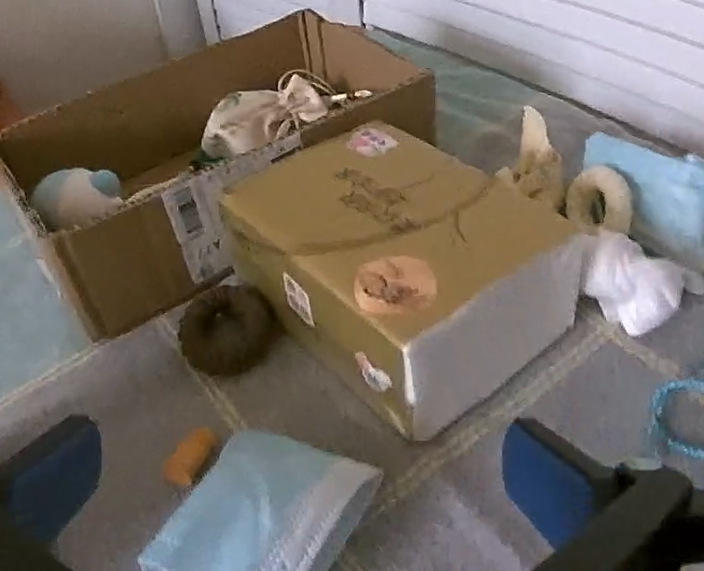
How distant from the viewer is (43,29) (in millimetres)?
905

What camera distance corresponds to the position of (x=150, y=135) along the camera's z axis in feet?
1.382

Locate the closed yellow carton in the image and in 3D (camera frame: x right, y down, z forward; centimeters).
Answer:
(385, 233), at (1.3, -2.0, 27.0)

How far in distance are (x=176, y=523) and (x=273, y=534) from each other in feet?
0.106

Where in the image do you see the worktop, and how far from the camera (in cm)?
(506, 382), 28.4 cm

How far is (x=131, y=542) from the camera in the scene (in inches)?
9.67

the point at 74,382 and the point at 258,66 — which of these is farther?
the point at 258,66

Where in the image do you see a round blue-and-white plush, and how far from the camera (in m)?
(75, 196), 0.343 m

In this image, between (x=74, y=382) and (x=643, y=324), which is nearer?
(x=643, y=324)

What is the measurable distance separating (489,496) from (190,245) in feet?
0.592

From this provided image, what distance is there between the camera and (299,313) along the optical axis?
29.3 cm

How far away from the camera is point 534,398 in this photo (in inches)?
10.89

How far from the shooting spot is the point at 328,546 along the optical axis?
21.9cm

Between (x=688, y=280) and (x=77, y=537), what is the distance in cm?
28.9

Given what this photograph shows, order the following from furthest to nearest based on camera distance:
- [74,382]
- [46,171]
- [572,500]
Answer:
[46,171] > [74,382] > [572,500]

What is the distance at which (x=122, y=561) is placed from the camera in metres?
0.240

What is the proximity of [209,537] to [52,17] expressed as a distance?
93.2 centimetres

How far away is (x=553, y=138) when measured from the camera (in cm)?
40.3

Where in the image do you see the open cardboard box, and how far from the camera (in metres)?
(142,251), 0.312 metres

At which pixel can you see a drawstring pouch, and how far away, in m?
[249, 118], 0.404 m

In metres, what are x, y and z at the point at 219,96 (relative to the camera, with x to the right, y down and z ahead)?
(-0.086, -0.124, 0.438)

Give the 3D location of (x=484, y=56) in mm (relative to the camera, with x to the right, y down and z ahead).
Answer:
(108, -182, 529)
